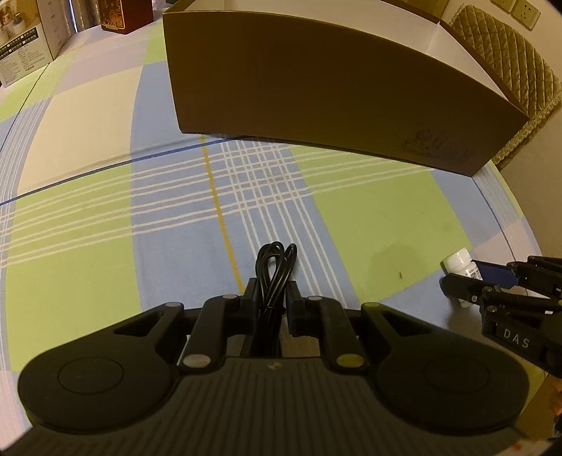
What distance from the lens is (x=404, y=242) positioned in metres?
0.20

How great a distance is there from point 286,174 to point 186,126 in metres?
0.10

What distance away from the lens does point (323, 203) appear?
0.21 metres

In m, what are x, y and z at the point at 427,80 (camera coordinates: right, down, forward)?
(0.117, -0.109, 0.152)

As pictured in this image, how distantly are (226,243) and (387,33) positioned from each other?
399 mm

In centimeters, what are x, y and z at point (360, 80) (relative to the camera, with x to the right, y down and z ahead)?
(6.4, -10.5, 16.4)

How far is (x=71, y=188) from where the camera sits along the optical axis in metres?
0.18

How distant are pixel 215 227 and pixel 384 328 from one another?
0.466 feet

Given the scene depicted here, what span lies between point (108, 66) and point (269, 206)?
1.059 feet

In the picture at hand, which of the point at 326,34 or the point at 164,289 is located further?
the point at 164,289

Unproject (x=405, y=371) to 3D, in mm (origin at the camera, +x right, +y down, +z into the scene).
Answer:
(33, 37, 51)

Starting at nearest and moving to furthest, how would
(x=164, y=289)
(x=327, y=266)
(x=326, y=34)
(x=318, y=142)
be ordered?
(x=326, y=34), (x=164, y=289), (x=327, y=266), (x=318, y=142)

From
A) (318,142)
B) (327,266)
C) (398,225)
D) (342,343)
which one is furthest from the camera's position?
(318,142)

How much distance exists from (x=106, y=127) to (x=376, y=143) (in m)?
0.27

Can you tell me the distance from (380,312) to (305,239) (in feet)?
0.36

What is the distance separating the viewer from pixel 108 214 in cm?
18.0

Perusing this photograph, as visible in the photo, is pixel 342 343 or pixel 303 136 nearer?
pixel 342 343

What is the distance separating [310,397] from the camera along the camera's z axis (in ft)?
0.15

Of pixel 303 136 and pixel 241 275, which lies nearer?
pixel 241 275

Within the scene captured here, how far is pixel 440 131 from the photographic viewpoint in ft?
0.65

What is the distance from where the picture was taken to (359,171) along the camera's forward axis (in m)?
0.23

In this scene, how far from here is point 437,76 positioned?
147mm

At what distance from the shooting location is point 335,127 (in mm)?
212
